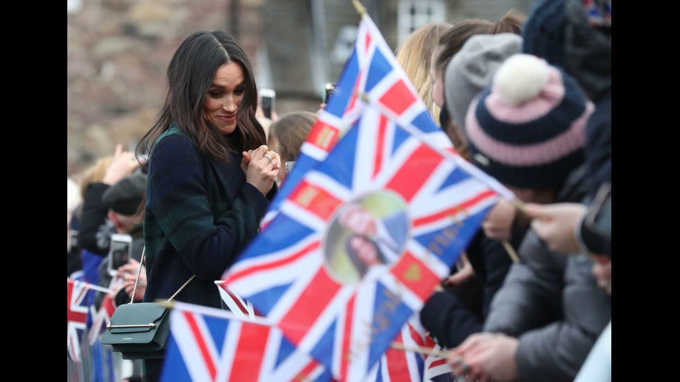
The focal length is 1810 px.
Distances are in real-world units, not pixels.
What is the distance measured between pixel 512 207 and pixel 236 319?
97 cm

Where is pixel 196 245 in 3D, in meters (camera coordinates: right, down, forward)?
(-0.51, 0.20, 6.46)

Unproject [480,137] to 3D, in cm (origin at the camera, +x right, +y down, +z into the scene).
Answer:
(36, -14, 463)

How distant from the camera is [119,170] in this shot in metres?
11.5

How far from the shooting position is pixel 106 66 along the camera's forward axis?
3081 cm

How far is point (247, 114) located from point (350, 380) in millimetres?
2892

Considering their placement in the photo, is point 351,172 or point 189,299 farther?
point 189,299

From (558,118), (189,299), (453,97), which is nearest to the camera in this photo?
(558,118)

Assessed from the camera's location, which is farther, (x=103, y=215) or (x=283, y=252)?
(x=103, y=215)

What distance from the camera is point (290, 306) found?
4672 mm

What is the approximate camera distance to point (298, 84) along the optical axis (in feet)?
103

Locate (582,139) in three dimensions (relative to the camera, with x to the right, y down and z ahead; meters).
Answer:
(0.60, -0.13, 4.50)

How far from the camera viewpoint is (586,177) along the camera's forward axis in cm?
445

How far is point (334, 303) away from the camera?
464 cm

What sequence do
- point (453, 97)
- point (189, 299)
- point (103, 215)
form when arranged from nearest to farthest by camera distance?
1. point (453, 97)
2. point (189, 299)
3. point (103, 215)

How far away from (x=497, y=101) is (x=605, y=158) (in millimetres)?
365

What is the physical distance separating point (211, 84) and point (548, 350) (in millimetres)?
2876

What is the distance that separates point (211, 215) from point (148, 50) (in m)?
24.5

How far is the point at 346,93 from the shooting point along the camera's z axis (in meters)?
5.72

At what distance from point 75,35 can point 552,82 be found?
86.8 ft

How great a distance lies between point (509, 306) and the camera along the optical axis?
15.4ft

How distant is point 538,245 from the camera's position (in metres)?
4.62

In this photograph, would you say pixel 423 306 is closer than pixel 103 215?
Yes
